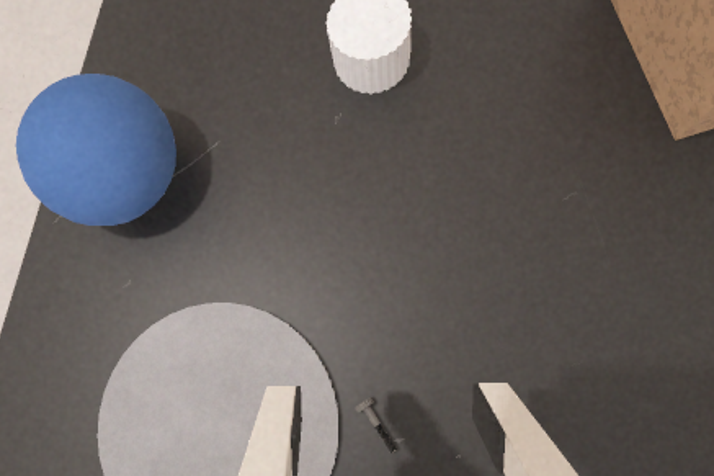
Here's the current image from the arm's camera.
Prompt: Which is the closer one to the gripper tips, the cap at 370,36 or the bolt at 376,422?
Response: The bolt

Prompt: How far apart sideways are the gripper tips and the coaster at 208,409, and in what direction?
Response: 5.9 centimetres left

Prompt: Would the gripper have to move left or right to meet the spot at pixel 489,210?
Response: Right

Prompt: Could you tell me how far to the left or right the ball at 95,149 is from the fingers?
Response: 9.2 centimetres left

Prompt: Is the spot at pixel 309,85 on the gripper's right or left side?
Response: Left

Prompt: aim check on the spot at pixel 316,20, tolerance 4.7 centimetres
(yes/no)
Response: No

